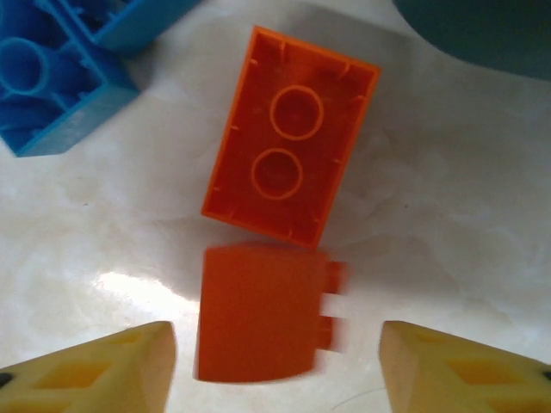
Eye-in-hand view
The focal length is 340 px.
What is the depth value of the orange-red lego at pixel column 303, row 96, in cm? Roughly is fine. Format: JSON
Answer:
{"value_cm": 8}
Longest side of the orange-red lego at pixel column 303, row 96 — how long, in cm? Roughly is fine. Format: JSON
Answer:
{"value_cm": 5}
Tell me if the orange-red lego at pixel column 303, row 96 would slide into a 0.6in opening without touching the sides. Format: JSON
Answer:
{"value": false}
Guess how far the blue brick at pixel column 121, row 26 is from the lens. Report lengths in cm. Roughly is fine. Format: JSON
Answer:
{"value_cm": 8}
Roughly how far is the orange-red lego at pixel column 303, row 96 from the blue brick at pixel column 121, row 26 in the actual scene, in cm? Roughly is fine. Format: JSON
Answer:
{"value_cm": 5}
